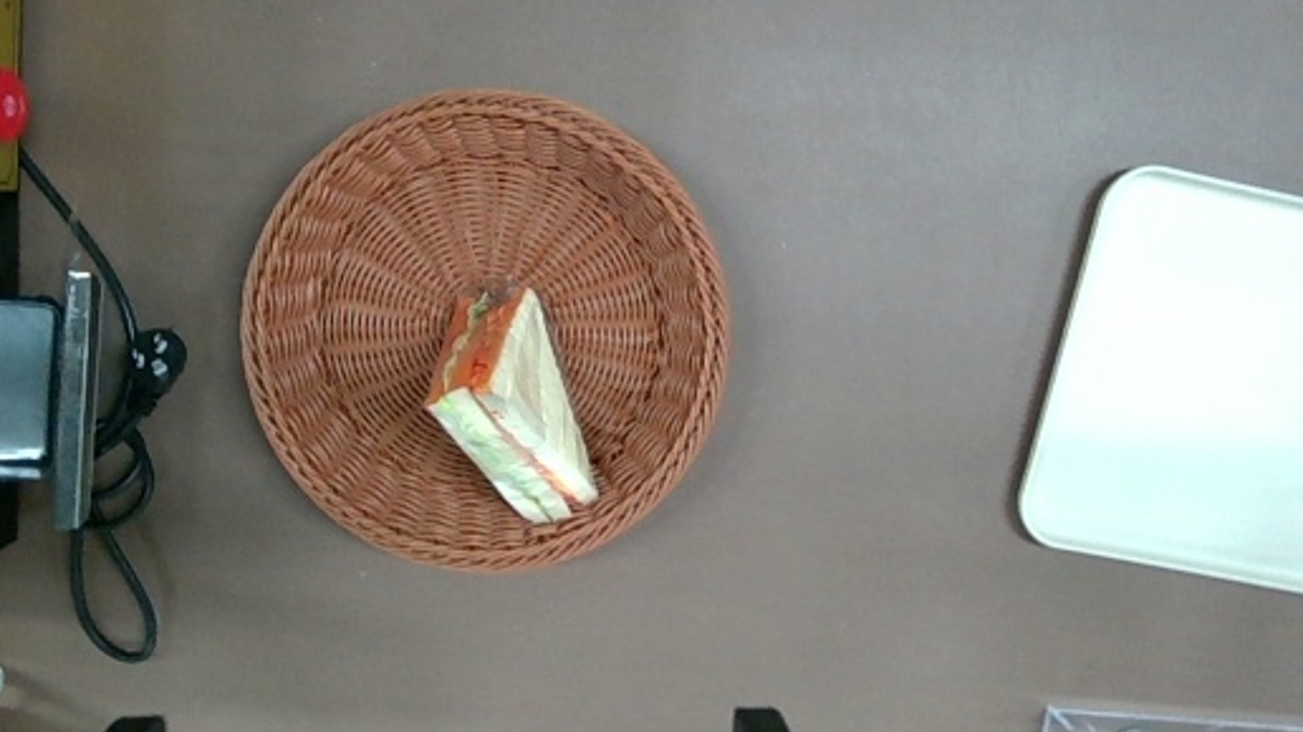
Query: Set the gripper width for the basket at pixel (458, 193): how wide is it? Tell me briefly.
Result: Edge to edge, the basket at pixel (458, 193) spans 0.291 m.
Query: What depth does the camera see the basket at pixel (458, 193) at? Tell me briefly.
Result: The camera is separated from the basket at pixel (458, 193) by 0.612 m.
